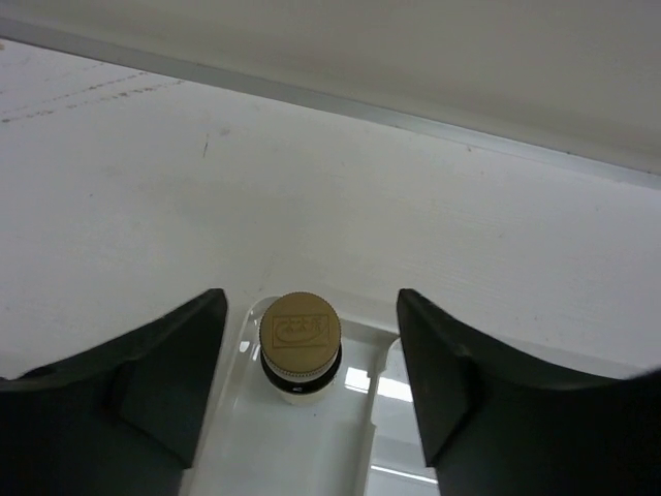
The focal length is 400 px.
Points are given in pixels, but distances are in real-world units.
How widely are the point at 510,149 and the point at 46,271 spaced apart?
1.294 feet

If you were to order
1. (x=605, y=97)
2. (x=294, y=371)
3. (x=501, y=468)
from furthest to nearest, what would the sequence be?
(x=605, y=97) → (x=294, y=371) → (x=501, y=468)

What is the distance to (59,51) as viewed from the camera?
378 mm

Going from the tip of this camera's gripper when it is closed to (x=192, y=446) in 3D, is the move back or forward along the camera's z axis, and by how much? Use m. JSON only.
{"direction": "back", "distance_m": 0.036}

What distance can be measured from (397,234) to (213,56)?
245 mm

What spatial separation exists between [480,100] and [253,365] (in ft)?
0.952

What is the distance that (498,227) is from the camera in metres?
0.328

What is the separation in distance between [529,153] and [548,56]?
0.285 ft

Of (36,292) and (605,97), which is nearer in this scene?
(36,292)

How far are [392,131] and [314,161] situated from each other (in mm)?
78

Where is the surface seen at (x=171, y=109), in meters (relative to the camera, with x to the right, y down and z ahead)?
(-0.134, -0.129, 0.356)

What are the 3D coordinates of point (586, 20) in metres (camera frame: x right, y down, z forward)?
(0.174, -0.155, 0.264)

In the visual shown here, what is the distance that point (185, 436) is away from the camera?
107mm

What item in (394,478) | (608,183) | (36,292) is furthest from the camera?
(608,183)

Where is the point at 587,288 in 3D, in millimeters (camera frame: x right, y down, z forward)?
(207, 27, 312)

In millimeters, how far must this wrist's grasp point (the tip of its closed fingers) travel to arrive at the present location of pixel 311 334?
17

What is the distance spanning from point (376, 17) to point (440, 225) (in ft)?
0.548

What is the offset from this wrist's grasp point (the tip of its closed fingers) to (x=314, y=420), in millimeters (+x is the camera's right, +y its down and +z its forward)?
(-1, 94, 117)

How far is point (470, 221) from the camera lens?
1.078ft

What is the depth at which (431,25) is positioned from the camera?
0.296 metres

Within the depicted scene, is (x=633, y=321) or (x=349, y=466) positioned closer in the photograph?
(x=349, y=466)

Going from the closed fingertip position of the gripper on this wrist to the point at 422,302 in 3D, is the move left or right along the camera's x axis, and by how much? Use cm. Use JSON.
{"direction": "right", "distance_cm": 3.6}

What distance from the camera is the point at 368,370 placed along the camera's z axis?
0.279 metres

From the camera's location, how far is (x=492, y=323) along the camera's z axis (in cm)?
29.8

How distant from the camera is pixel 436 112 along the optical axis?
37.0 centimetres

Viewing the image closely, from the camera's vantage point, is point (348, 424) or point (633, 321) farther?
point (633, 321)

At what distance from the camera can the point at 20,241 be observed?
12.00 inches
